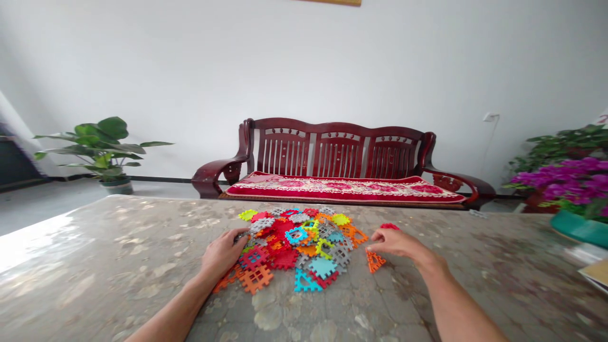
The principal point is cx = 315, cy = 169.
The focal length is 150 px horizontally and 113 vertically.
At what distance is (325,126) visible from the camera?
130.5cm

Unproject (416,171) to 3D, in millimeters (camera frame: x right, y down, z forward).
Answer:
(972, 26, 1438)

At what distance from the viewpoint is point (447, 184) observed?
46.65 inches

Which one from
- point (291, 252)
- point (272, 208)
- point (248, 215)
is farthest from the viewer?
point (272, 208)

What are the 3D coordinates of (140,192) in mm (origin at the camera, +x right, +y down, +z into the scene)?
(-1899, 342, 1620)

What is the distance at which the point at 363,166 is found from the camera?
1.409 meters

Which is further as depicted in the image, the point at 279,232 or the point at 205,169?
the point at 205,169

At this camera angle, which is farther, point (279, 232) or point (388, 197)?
point (388, 197)

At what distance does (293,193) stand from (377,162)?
921mm

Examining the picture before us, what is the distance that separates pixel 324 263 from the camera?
0.348 meters

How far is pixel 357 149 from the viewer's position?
4.571 feet

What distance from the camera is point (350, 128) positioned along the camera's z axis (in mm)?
1325

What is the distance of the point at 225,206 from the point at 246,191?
0.372m

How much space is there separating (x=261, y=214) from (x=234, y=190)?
52.2 cm

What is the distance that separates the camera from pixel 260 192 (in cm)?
91.7

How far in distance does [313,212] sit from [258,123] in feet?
3.768

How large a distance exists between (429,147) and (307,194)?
1.255m

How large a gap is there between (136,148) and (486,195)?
99.44 inches

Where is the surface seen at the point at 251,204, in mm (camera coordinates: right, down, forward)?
(-252, 187, 588)

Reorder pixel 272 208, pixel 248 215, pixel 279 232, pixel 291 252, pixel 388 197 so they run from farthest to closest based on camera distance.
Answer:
pixel 388 197 > pixel 272 208 > pixel 248 215 > pixel 279 232 > pixel 291 252

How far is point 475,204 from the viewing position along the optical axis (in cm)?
98.7

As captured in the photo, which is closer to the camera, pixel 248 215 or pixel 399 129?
pixel 248 215

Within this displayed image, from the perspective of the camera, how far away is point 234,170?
1.140m
